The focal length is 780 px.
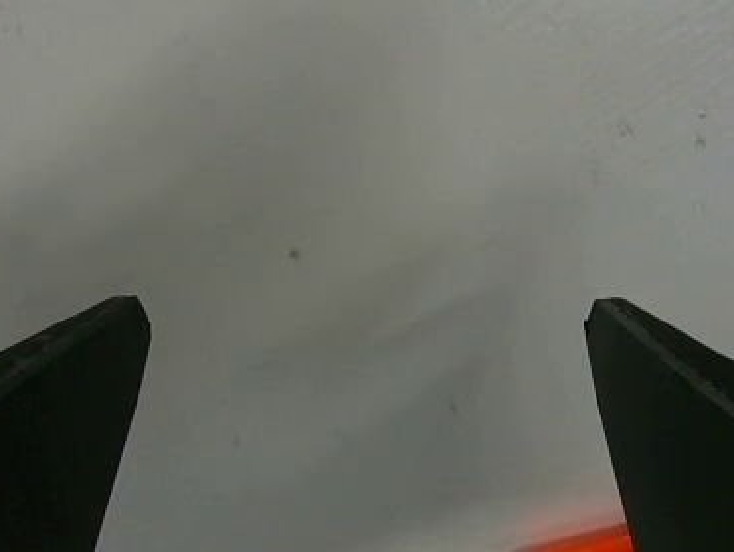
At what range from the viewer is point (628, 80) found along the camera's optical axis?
0.174m

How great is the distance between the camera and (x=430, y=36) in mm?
173

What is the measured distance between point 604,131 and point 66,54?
127mm

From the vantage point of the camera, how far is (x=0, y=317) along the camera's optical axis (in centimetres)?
20.2

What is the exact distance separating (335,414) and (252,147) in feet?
0.239

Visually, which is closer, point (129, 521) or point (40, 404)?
point (40, 404)

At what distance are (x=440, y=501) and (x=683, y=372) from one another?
0.404 feet

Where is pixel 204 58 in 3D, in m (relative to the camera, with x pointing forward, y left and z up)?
(0.178, 0.038, 0.051)

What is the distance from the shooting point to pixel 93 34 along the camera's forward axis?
0.178m

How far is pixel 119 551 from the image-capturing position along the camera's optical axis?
0.224 metres

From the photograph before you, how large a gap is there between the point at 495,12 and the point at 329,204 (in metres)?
0.059

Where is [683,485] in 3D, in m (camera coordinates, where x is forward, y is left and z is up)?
(0.103, -0.042, -0.028)

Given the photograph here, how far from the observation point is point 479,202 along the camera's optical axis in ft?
0.608

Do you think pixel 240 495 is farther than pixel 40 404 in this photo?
Yes

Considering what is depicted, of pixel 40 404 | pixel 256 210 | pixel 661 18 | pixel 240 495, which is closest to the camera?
pixel 40 404

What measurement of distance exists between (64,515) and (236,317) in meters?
0.085

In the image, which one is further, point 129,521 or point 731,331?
point 129,521

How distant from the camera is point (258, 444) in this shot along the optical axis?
0.210 metres

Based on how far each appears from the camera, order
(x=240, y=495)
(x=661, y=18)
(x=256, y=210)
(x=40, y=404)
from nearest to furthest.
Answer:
1. (x=40, y=404)
2. (x=661, y=18)
3. (x=256, y=210)
4. (x=240, y=495)

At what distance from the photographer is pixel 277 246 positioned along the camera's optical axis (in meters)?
0.192

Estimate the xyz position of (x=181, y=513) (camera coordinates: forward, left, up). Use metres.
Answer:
(0.219, 0.051, -0.065)

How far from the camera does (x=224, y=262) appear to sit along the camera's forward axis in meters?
0.194

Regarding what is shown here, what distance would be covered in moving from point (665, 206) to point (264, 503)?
13.1 cm
